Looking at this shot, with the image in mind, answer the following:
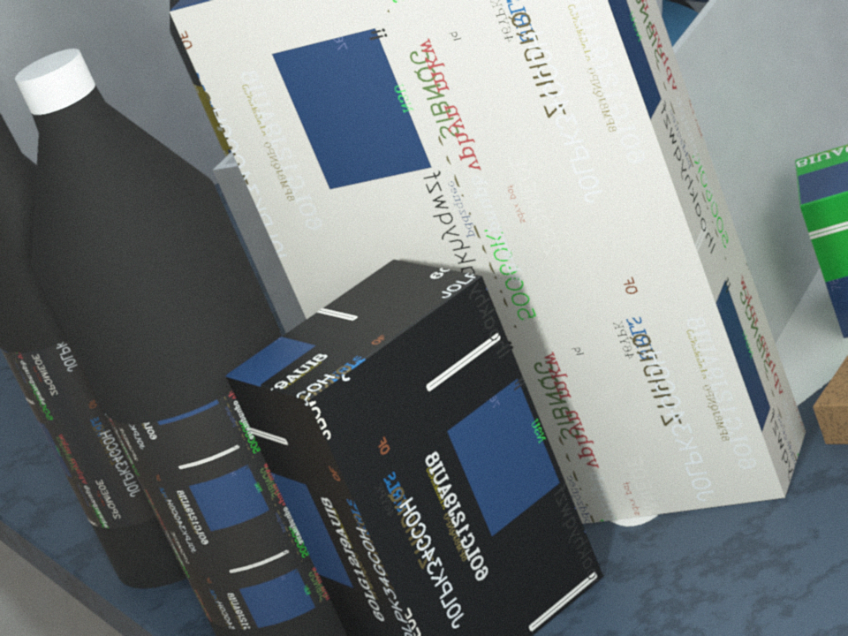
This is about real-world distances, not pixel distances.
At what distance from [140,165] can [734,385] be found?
0.285 meters

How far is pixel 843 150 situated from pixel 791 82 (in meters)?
0.078

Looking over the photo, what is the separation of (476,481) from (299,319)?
0.282 metres

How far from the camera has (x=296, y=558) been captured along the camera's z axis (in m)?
1.012

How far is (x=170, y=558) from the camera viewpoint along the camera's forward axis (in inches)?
46.20

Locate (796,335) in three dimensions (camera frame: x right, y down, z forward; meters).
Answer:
(0.195, 0.009, 1.166)

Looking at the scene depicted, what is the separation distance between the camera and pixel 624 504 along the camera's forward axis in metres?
1.064

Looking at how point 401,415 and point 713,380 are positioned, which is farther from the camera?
point 713,380

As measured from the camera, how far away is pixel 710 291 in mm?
987

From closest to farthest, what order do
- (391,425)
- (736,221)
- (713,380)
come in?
(391,425) < (713,380) < (736,221)

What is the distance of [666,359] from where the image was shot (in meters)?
1.014

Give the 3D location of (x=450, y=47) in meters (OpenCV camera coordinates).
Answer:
(0.011, -0.117, 0.965)

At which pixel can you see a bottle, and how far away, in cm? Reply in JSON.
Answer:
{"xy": [167, 346], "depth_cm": 96.2}

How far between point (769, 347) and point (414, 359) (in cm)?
19.4

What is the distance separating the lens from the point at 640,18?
0.963 metres

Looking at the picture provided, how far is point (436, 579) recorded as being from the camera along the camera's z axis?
3.189 feet

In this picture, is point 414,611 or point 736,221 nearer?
point 414,611

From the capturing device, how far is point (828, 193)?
1112 mm
